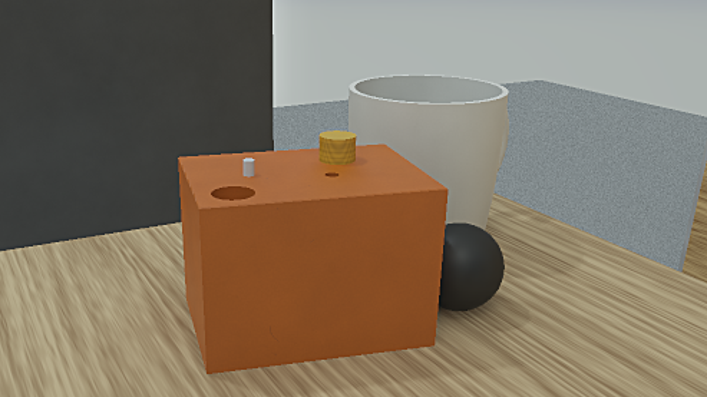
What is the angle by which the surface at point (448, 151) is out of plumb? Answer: 1°
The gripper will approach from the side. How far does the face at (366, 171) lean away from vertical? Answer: 90°
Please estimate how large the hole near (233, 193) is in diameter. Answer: 2cm
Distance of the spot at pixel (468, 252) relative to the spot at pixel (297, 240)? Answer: 9cm
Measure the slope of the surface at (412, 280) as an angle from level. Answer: 90°
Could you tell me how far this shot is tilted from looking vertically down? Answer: 71°
